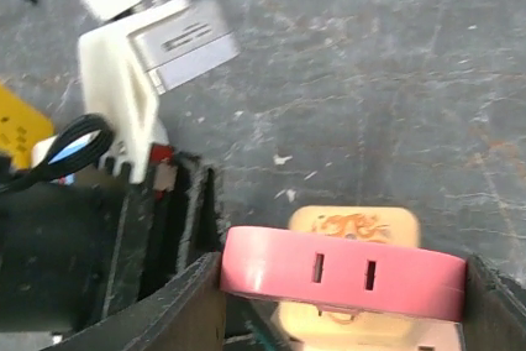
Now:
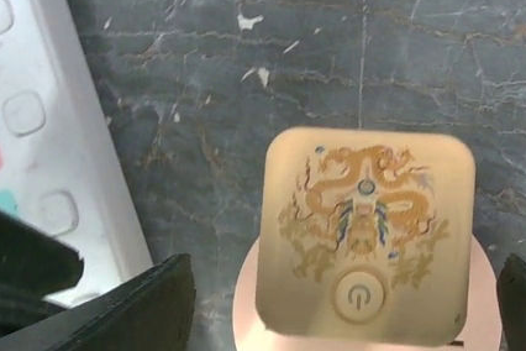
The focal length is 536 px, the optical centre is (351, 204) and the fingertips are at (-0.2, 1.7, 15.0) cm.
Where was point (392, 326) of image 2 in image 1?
[366, 323]
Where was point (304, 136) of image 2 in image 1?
[312, 210]
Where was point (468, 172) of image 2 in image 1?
[413, 228]
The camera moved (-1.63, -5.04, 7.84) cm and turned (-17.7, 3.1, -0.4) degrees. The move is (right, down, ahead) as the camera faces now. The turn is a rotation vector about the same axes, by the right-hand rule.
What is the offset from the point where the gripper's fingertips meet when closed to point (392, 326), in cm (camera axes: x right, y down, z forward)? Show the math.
In image 1: (366, 323)
Lens distortion: small
Corrected for the turn = (366, 323) rotated by (17.7, -3.1, 0.4) degrees = (337, 155)
Disparity in y = 155 - 326 = -171 px
Pixels from centre = 155 - 204 = -49 px
Depth = (focal length × move down - pixels from centre × move ahead) / disparity = (536 × (-5.04) - (-49) × 7.84) / (-171) = (-2701.44 - (-384.16)) / (-171) = -2317.28 / (-171) = 13.6 cm
Right of the camera = (x - centre x) × depth / focal length = (392 - 351) × 13.6 / 536 = 1.0 cm
Down from the camera = (y - centre y) × depth / focal length = (326 - 204) × 13.6 / 536 = 3.1 cm
From the fingertips = (right, down, depth) - fingertips = (1.0, 3.1, 13.6) - (-0.2, 1.7, 15.0) = (1.2, 1.4, -1.4) cm
Between the fingers? yes
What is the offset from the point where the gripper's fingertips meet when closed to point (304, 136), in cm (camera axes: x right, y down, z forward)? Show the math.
In image 1: (312, 210)
Lens distortion: small
Corrected for the turn = (312, 210) rotated by (17.7, -3.1, 0.4) degrees = (281, 39)
Disparity in y = 39 - 136 = -97 px
Pixels from centre = 39 - 204 = -165 px
Depth = (focal length × move down - pixels from centre × move ahead) / disparity = (536 × (-5.04) - (-165) × 7.84) / (-97) = (-2701.44 - (-1293.6)) / (-97) = -1407.84 / (-97) = 14.5 cm
Right of the camera = (x - centre x) × depth / focal length = (304 - 351) × 14.5 / 536 = -1.3 cm
Down from the camera = (y - centre y) × depth / focal length = (136 - 204) × 14.5 / 536 = -1.8 cm
From the fingertips = (right, down, depth) - fingertips = (-1.3, -1.8, 14.5) - (-0.2, 1.7, 15.0) = (-1.1, -3.5, -0.5) cm
Between the fingers? no
